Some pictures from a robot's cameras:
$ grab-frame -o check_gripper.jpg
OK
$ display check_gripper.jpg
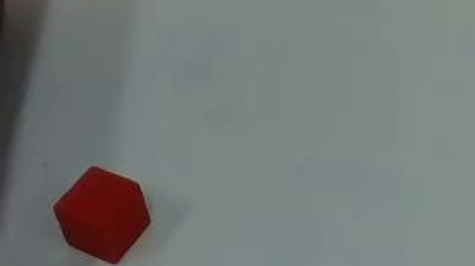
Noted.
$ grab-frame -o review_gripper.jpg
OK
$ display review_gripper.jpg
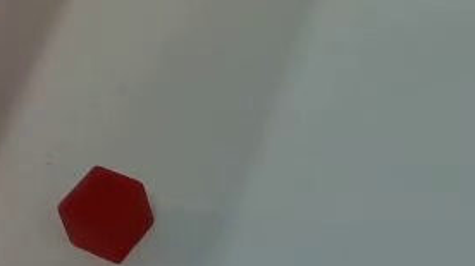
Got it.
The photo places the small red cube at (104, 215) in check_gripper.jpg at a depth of 0.479 meters.
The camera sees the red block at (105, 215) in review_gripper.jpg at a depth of 0.479 meters.
